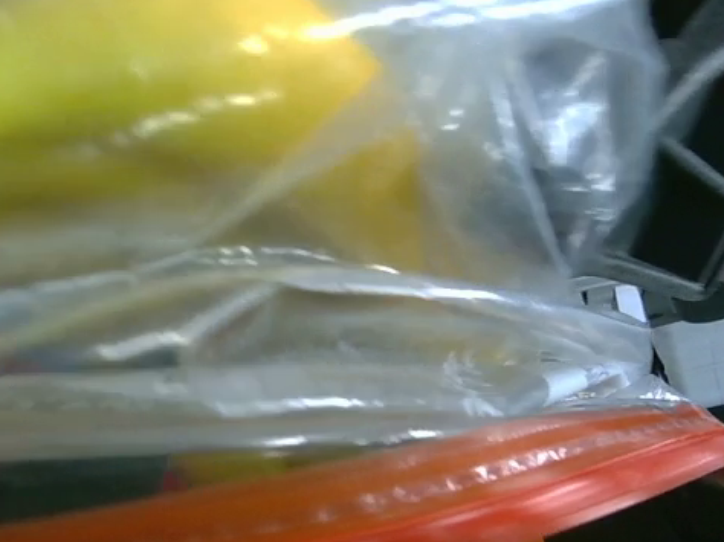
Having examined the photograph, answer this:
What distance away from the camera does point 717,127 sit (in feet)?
0.401

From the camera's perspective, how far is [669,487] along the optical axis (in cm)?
7.3

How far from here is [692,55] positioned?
114mm

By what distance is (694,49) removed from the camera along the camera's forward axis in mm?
114
